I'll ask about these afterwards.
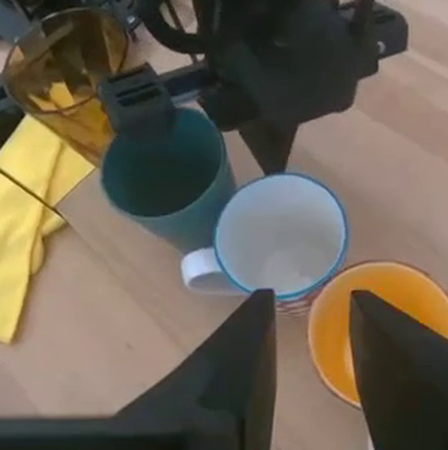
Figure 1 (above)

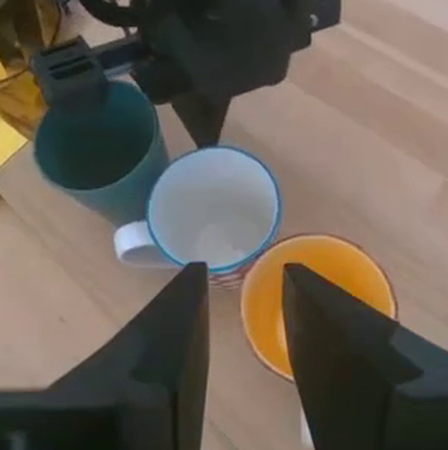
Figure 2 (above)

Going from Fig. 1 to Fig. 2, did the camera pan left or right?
right
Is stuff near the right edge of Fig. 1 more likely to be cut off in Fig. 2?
no
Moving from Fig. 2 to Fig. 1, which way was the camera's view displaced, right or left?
left
